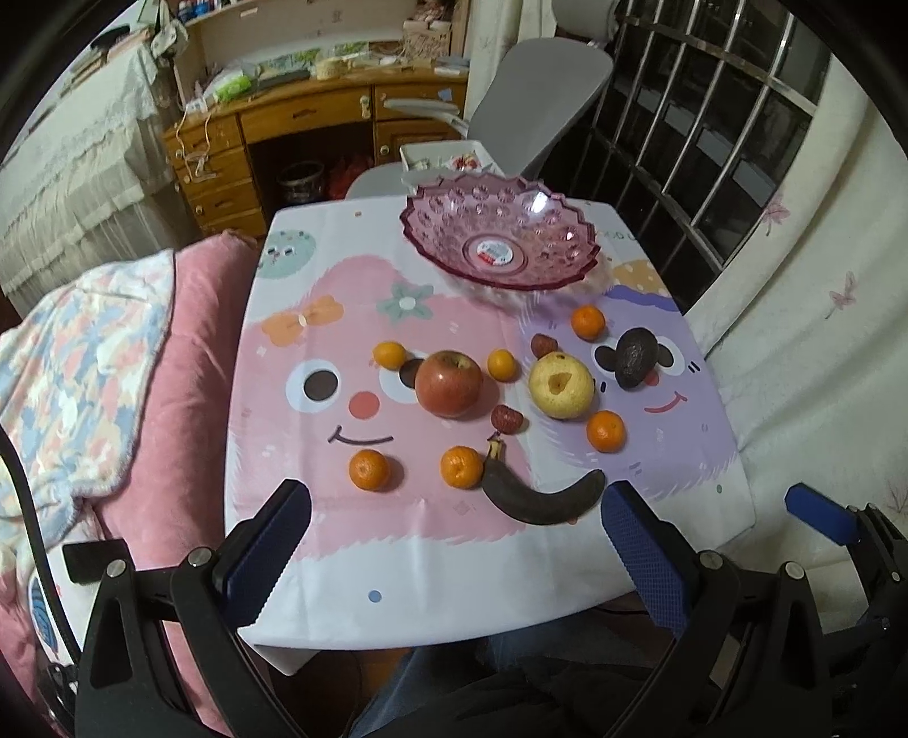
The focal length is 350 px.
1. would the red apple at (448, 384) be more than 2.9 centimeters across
yes
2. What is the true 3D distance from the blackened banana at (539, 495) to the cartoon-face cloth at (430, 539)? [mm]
About 112 millimeters apart.
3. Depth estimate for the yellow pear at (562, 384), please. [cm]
That's 34.7 centimeters.
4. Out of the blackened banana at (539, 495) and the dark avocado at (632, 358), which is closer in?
The blackened banana.
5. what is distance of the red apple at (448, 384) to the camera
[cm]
Depth: 32.6 centimeters.
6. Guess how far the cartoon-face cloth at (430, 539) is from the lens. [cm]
Somewhere near 31.0 centimeters.
